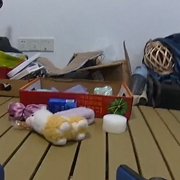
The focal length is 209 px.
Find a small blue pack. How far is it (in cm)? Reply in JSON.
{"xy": [61, 104], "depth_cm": 55.0}
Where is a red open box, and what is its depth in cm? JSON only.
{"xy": [77, 98], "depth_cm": 56.7}
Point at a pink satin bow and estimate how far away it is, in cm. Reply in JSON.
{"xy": [24, 110], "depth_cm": 52.8}
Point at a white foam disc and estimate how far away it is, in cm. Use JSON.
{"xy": [114, 123], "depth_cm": 47.9}
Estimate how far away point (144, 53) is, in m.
1.106
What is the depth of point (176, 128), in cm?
52.4
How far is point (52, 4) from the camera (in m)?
1.189
